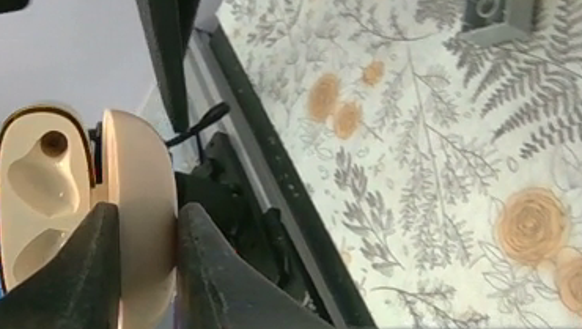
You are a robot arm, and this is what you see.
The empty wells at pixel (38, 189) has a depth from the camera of 14.8 cm.
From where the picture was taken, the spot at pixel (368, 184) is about 48.0 cm away.
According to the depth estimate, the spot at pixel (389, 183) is 46.5 cm from the camera.
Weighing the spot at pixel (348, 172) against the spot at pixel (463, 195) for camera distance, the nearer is the spot at pixel (463, 195).
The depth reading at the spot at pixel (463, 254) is 40.4 cm.
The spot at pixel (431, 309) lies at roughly 41.1 cm from the camera.
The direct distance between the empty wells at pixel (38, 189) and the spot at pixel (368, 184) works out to 34.9 cm.
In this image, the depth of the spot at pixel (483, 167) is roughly 40.9 cm.
